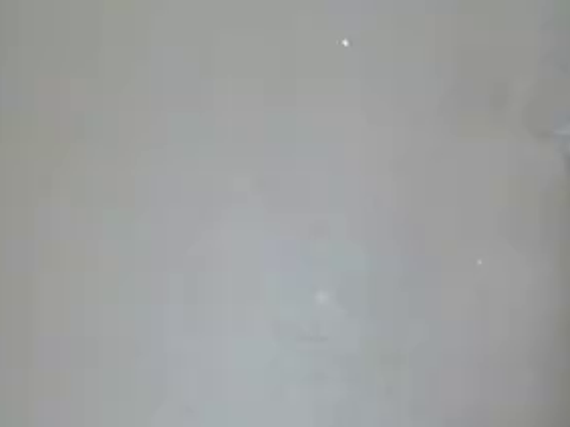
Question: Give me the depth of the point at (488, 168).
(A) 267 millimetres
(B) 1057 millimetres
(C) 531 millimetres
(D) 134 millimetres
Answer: (C)

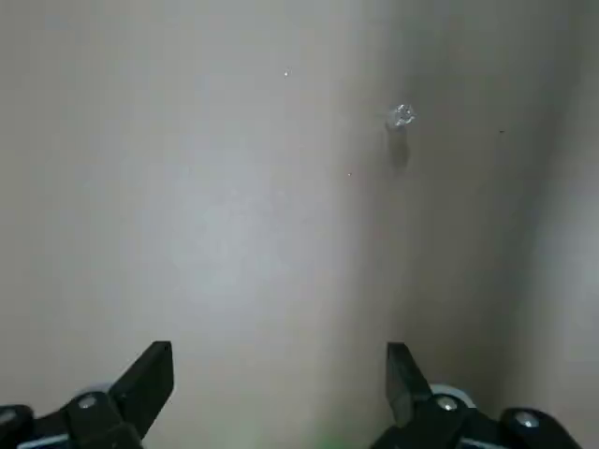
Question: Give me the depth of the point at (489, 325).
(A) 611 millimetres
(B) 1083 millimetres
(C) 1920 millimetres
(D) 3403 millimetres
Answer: (A)

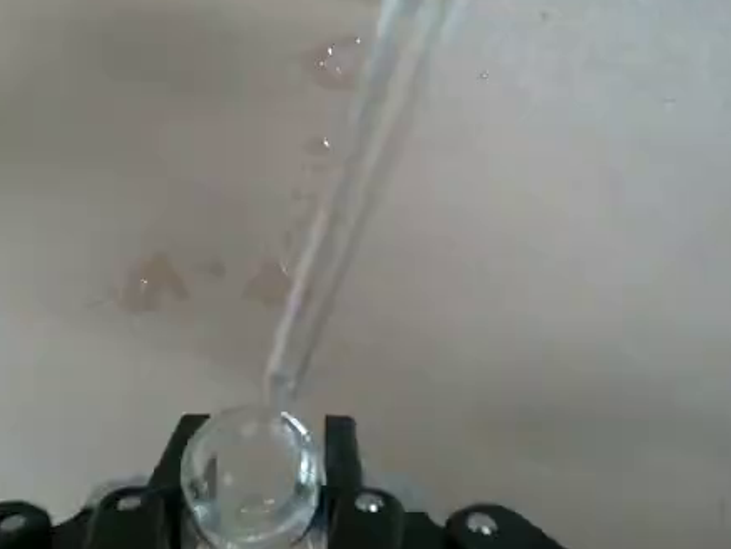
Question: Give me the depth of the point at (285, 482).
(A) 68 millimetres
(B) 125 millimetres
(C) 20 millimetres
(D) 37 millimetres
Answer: (B)

